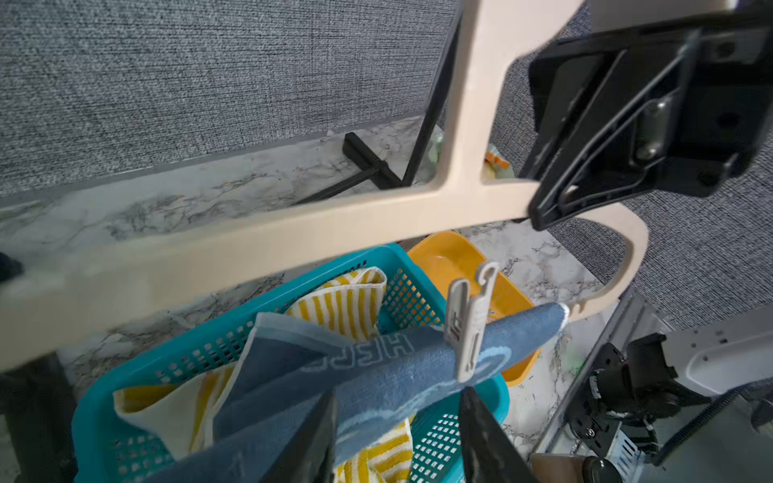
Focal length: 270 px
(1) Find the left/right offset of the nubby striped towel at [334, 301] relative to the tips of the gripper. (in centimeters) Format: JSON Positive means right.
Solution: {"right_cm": -7.5}
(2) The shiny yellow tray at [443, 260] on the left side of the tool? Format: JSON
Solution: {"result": false}
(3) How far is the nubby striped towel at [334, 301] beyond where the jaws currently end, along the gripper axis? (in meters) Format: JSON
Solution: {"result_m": 0.208}
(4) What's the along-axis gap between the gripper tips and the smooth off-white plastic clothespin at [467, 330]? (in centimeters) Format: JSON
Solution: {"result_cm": 4.0}
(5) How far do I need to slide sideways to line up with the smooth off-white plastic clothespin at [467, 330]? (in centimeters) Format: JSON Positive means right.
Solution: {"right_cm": 3.6}
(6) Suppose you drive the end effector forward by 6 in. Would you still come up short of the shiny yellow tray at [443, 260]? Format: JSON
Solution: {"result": true}
